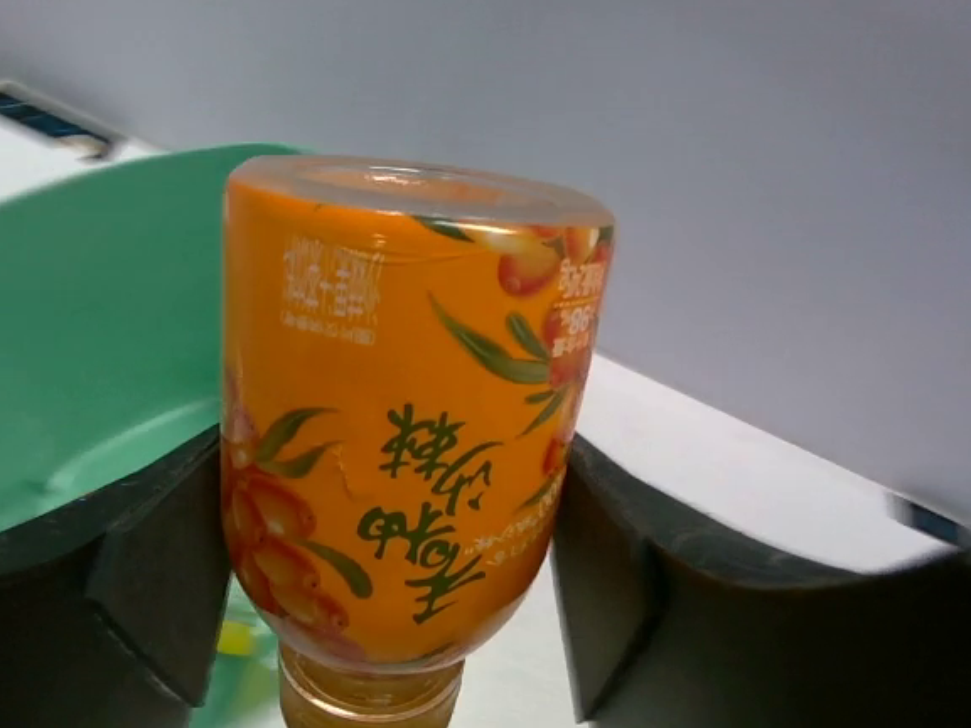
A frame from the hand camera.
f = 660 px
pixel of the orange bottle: (400, 410)
